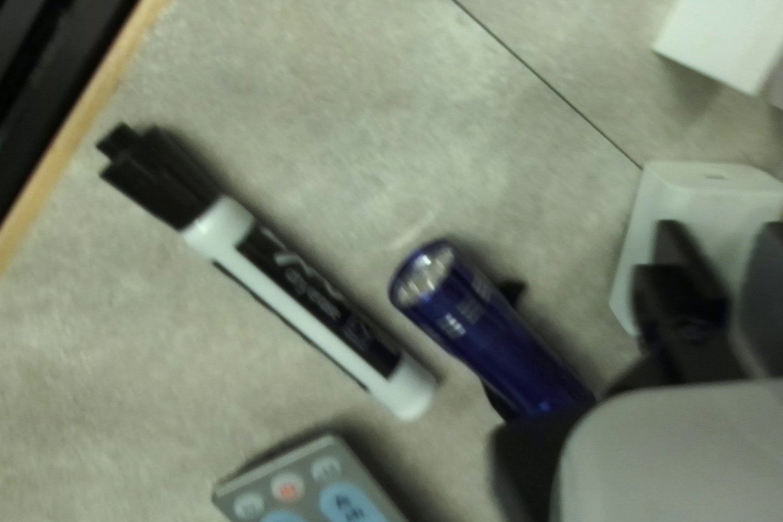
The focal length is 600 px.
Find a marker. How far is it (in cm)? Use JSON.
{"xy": [151, 171], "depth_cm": 14.4}
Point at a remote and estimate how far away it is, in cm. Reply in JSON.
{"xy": [307, 499], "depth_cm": 20.2}
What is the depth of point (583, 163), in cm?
18.2
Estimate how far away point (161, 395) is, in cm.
19.4
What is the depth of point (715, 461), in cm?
7.1
